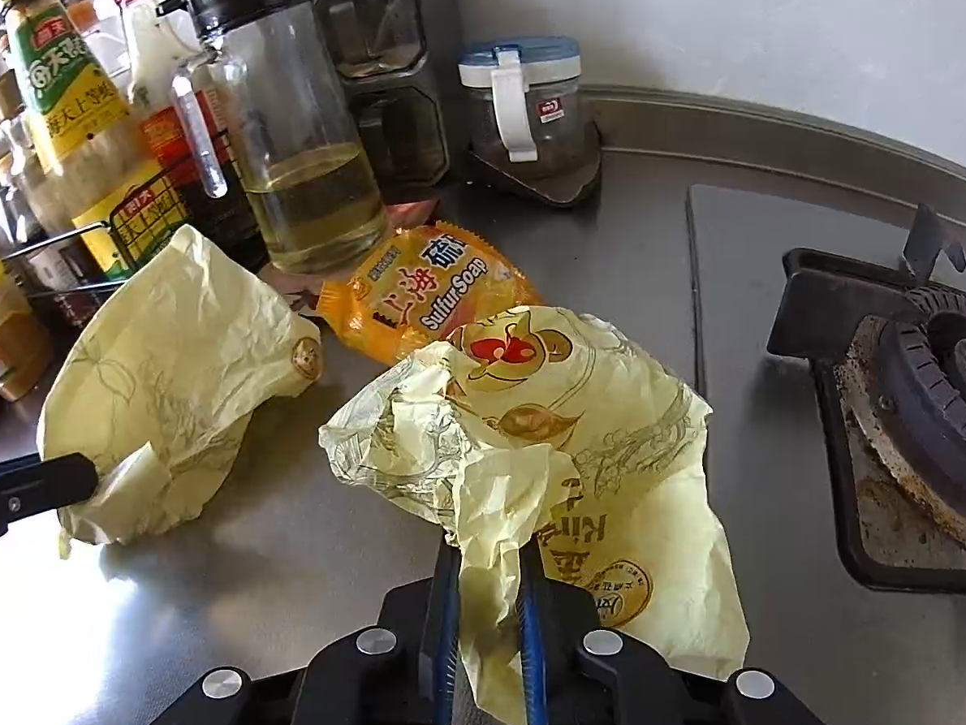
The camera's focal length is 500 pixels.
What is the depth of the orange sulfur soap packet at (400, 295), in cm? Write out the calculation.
Physical size ≈ 8.0 cm
Edge pixels: (328, 326), (500, 253)
Size in pixels = √((500 - 328)² + (326 - 253)²) = 187 px
Distance = focal length · physical size / size in pixels = 500 · 8.0 / 187 = 21.4 cm
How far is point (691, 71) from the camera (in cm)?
30.1
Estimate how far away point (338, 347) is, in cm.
24.0
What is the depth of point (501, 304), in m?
0.201
